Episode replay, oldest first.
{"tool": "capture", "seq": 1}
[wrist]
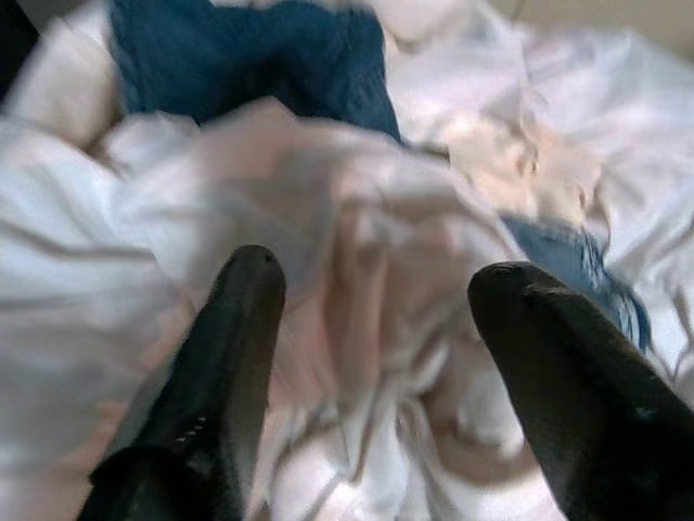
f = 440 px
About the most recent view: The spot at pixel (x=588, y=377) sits 6.4 cm from the camera.
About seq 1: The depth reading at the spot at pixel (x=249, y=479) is 7.0 cm.
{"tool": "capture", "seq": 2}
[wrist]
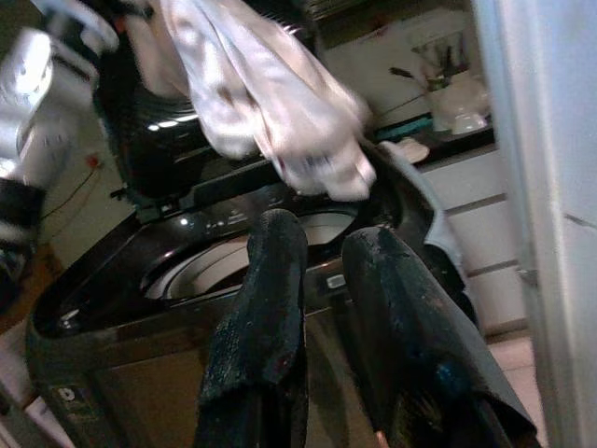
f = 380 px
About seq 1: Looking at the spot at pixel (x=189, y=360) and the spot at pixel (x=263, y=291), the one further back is the spot at pixel (x=263, y=291).
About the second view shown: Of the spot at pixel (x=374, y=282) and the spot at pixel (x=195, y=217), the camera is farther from the spot at pixel (x=195, y=217).
